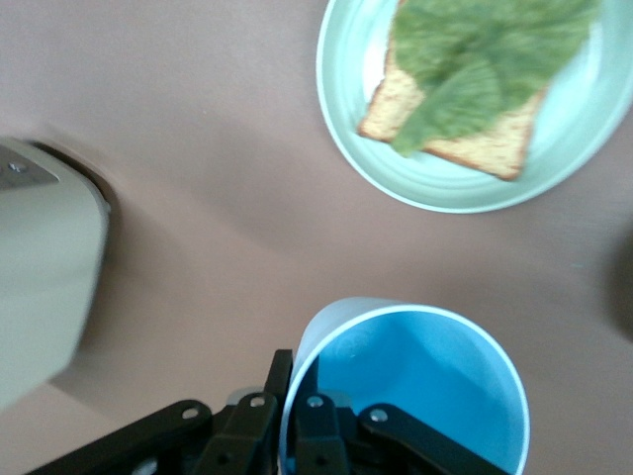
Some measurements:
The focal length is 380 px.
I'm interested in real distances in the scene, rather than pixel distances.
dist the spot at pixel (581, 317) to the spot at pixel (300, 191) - 24.5 centimetres.
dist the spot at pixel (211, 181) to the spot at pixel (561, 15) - 27.8 centimetres.
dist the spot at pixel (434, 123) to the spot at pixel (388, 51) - 6.1 centimetres.
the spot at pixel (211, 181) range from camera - 34.1 centimetres.
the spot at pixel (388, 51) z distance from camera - 26.1 centimetres.
